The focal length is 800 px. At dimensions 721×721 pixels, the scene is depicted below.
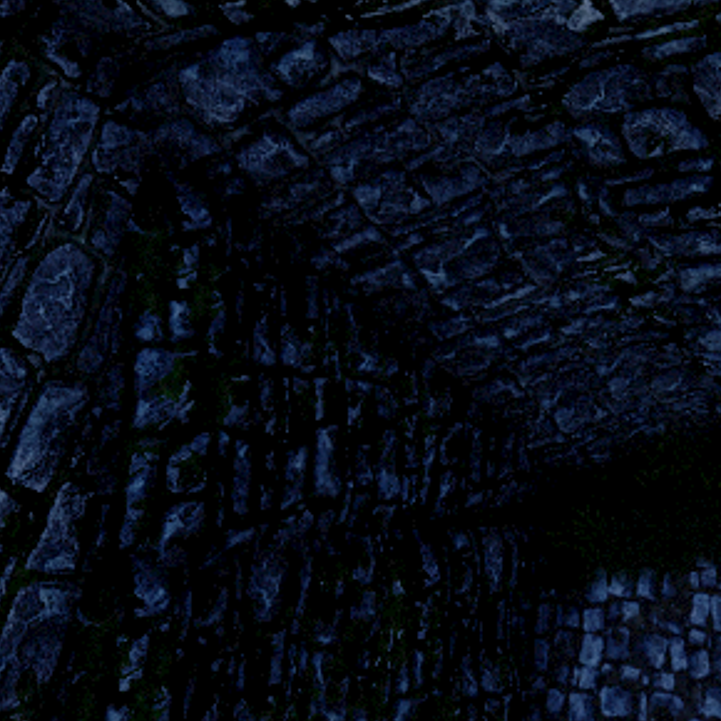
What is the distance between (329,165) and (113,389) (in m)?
2.50

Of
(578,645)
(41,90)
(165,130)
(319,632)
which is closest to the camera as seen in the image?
(41,90)

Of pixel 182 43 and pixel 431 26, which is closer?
pixel 431 26

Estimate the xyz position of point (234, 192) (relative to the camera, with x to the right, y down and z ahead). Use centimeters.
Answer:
(-108, -155, 728)

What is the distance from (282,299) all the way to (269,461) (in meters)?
1.45

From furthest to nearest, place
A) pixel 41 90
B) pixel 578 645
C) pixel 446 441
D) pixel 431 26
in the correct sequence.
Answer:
pixel 578 645, pixel 446 441, pixel 41 90, pixel 431 26

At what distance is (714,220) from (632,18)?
2.09m

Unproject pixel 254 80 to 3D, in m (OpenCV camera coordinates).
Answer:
(-0.82, -2.25, 6.29)

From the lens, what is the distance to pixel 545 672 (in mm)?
9861

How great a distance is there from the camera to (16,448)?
20.9 feet

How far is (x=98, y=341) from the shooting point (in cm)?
686

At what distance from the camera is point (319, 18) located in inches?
228

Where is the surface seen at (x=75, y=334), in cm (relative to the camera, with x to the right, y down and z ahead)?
(-214, -27, 671)

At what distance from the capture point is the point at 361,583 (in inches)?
327

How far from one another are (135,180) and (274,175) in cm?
115

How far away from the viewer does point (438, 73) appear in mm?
5928

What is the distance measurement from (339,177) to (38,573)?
373 centimetres

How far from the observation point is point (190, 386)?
694 centimetres

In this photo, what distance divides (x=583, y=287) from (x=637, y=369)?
1535mm

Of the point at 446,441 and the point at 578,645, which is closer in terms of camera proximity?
the point at 446,441

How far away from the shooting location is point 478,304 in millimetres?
8107

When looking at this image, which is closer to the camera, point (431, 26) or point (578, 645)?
point (431, 26)

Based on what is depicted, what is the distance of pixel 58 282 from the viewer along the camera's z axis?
6.58 meters
